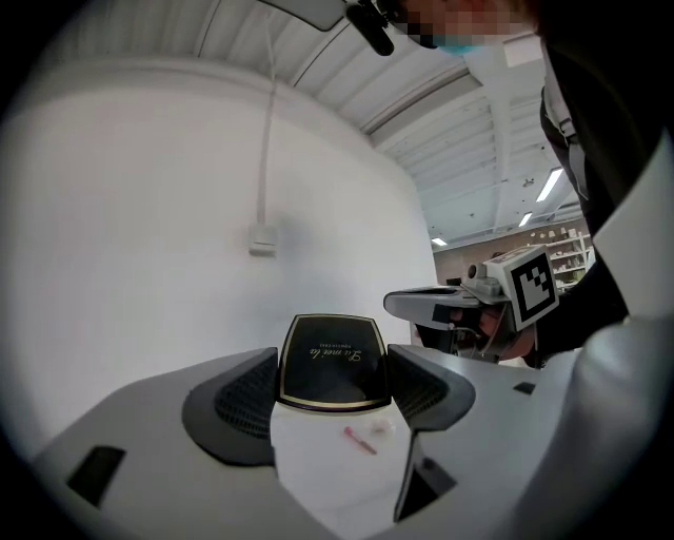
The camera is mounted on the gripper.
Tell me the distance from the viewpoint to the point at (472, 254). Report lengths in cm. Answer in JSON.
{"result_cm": 476.2}
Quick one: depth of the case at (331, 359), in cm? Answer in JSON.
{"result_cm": 9.8}
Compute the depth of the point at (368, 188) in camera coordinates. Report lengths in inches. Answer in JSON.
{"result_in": 40.5}
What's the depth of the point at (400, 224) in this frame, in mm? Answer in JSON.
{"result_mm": 1286}
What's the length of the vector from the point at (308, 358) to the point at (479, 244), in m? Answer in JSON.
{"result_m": 7.020}
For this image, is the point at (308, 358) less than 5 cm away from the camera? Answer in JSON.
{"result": false}
